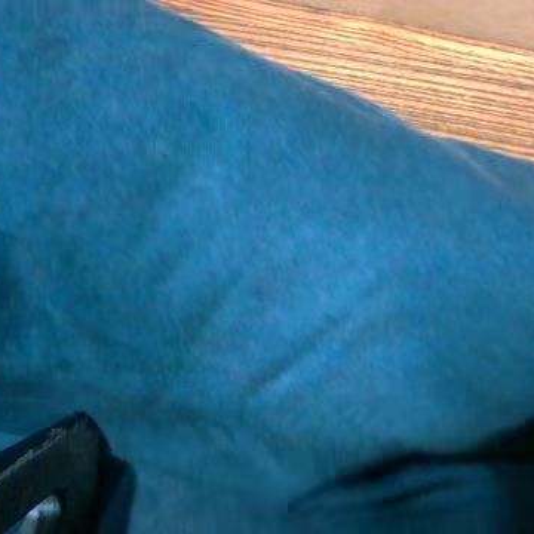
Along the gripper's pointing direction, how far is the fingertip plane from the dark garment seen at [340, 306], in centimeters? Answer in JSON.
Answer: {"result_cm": 0.5}
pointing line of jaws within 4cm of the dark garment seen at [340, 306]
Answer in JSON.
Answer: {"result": true}
